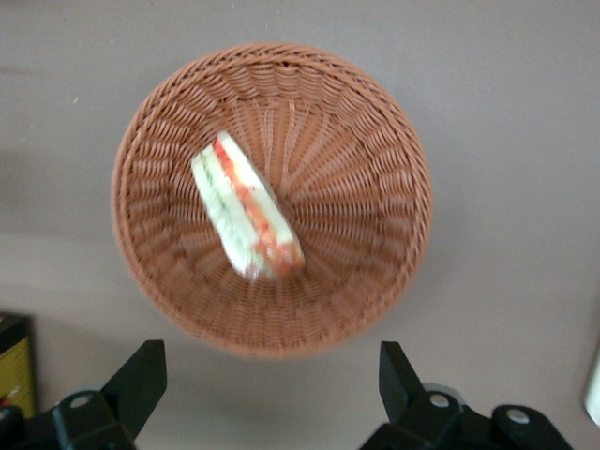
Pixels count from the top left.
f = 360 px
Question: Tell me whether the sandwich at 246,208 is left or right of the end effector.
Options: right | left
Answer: left

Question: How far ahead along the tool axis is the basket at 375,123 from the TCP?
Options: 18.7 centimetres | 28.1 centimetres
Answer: 18.7 centimetres

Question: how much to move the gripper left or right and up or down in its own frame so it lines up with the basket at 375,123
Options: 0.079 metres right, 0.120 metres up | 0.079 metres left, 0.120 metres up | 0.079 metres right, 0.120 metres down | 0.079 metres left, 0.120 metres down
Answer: 0.079 metres right, 0.120 metres up

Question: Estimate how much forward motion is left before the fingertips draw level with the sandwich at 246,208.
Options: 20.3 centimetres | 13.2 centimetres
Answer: 13.2 centimetres

